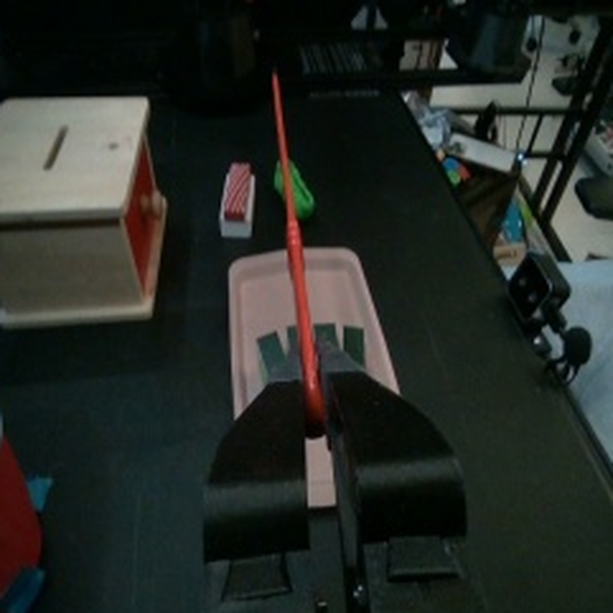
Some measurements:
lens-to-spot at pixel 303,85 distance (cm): 64
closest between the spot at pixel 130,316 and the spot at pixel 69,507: spot at pixel 69,507
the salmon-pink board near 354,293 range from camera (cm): 41
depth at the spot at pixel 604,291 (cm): 61
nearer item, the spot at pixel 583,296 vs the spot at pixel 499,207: spot at pixel 583,296
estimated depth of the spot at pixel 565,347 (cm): 36
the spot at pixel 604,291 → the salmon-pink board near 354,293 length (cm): 45
